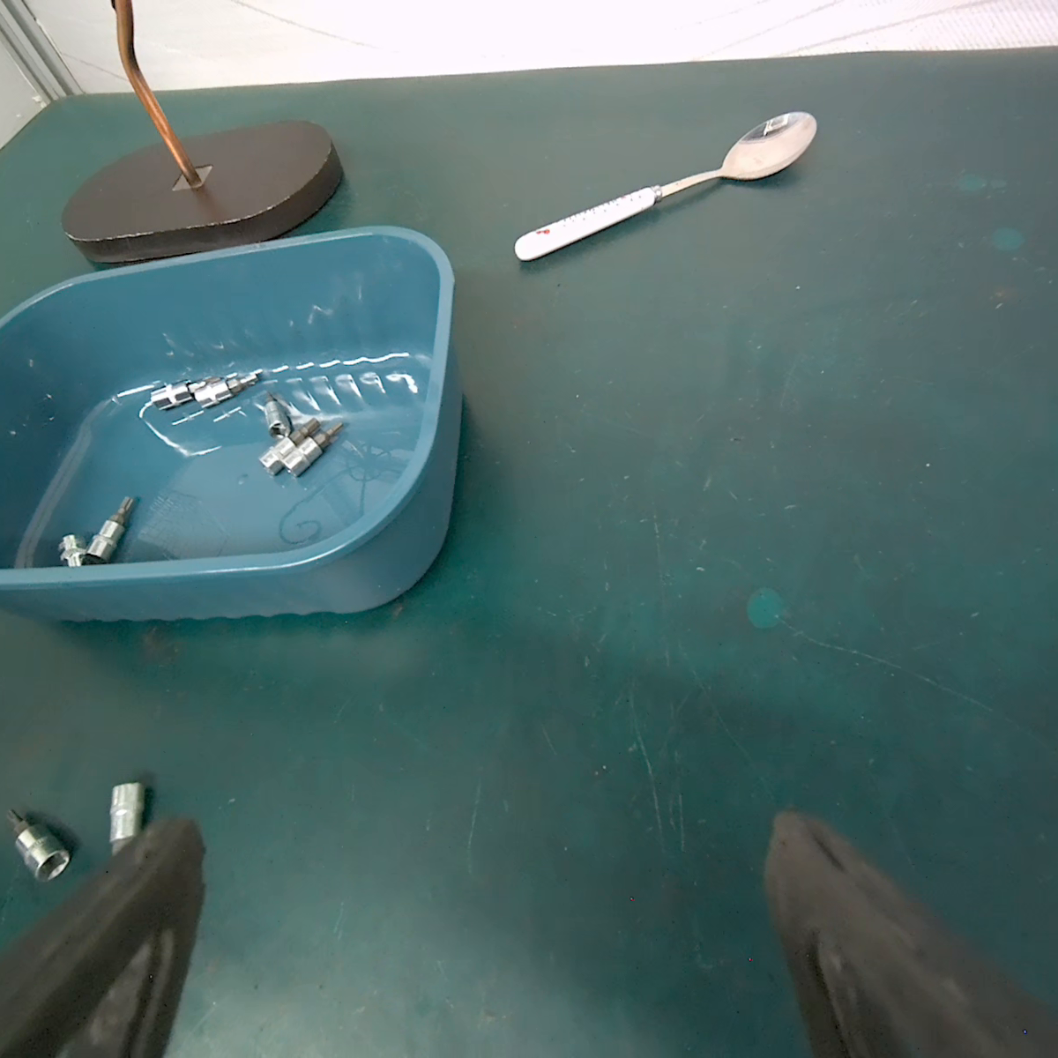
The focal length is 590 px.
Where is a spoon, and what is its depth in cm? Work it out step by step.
Position in the image: (777, 141)
Edges: (531, 259), (815, 125)
Span in the image = √((815 - 531)² + (259 - 125)²) = 314 px
Physical span ≈ 18.6 cm
Depth = focal length · physical span / span in the image = 590 · 18.6 / 314 = 34.9 cm
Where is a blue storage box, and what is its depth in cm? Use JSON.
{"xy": [41, 435], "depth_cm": 32.0}
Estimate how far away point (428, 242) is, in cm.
27.2
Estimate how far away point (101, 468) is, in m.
0.331
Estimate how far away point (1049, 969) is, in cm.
16.0
